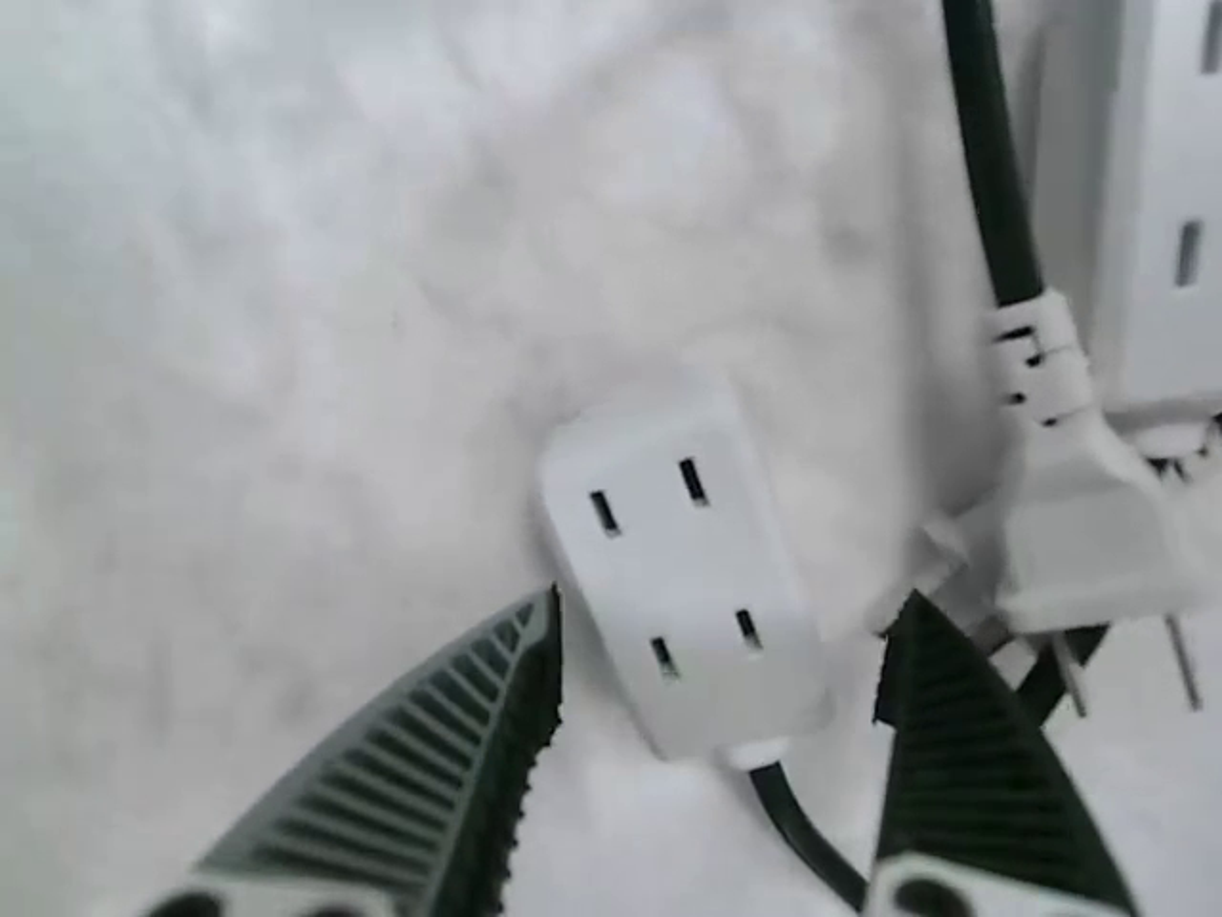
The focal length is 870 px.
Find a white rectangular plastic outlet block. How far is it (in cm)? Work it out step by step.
Location: (680, 566)
Opposite edges: (616, 401), (743, 746)
Size in pixels = sqrt((743 - 616)**2 + (746 - 401)**2) = 368 px
Real size ~ 5.4 cm
Distance from the camera = focal length * real size / size in pixels = 870 * 5.4 / 368 = 12.8 cm
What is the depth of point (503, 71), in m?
0.104
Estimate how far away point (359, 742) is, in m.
0.097
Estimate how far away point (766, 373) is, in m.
0.115
